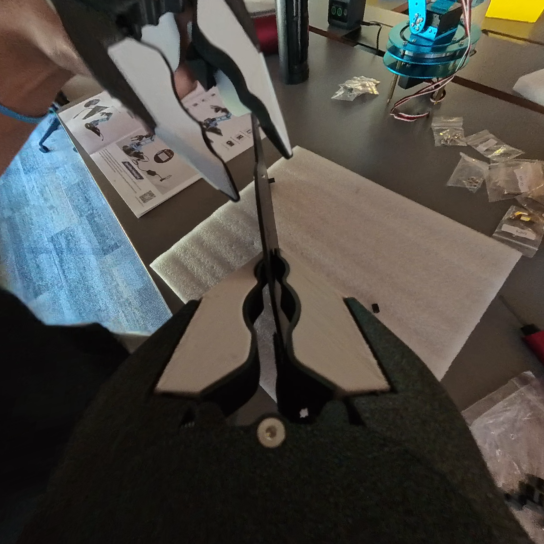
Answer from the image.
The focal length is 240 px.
how much farther the blue robot arm kit at (x=432, y=35) is than the surface at (x=409, y=309) - 9.8cm
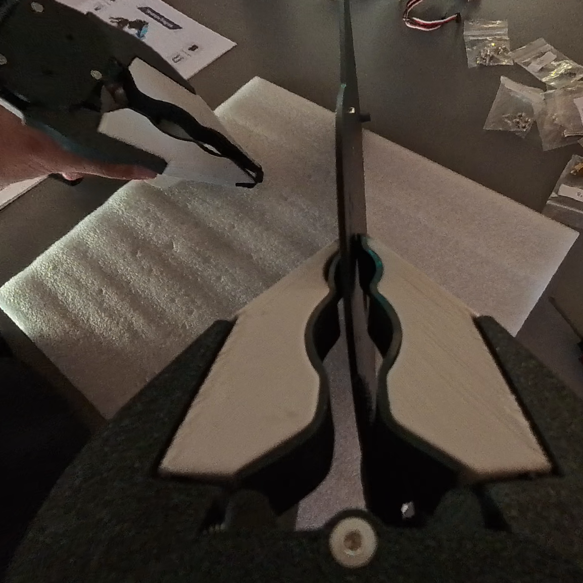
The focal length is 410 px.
how much farther the surface at (x=449, y=169) is than the surface at (x=480, y=360) - 21.9cm
